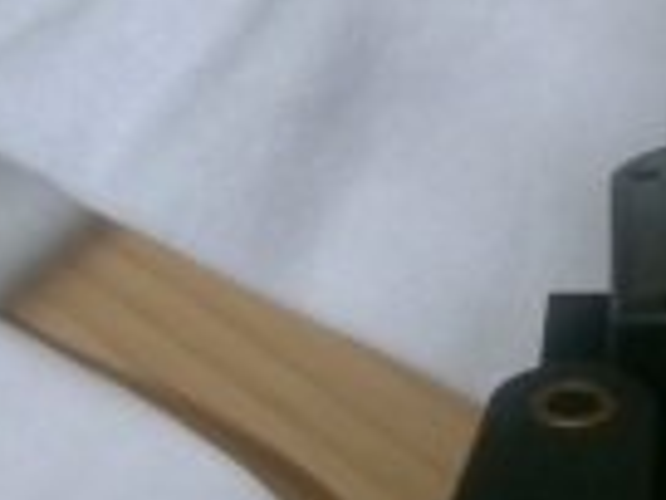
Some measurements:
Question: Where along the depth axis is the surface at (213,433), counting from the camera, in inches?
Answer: 6.5

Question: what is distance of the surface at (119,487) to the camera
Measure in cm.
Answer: 16.4

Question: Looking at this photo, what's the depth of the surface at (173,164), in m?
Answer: 0.177

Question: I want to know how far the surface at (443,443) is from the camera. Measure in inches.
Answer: 6.1

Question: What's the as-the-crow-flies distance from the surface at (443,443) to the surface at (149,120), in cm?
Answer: 7.0

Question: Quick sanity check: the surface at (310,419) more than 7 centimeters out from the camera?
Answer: yes

